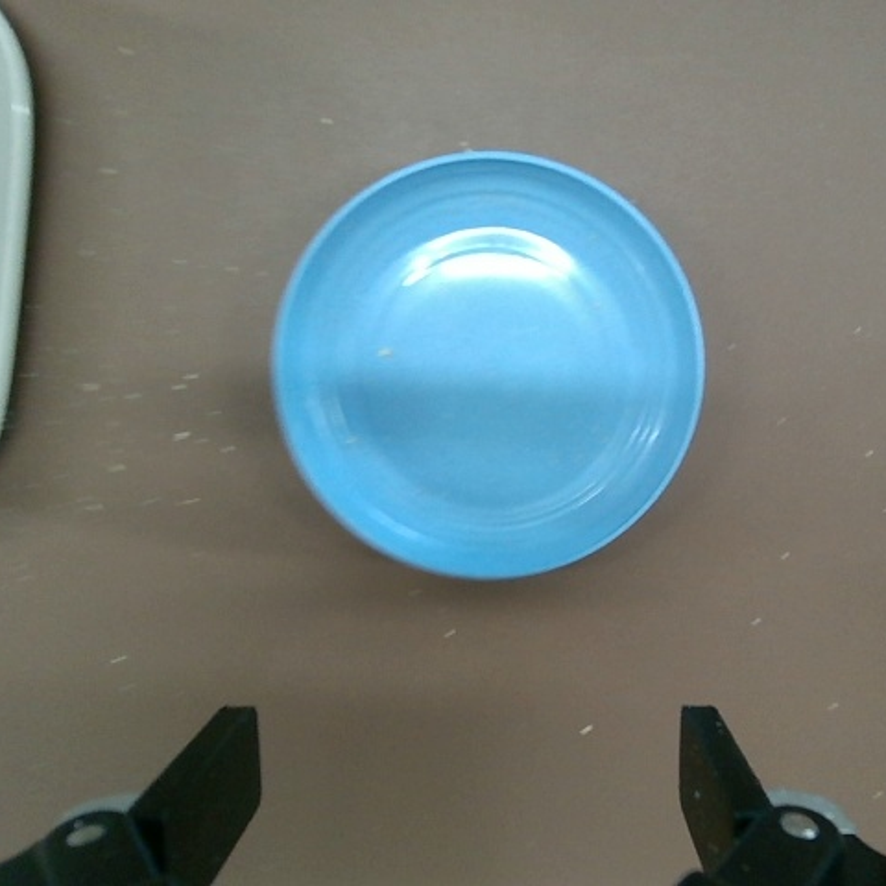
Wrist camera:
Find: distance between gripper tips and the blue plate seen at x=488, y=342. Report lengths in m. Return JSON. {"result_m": 0.216}
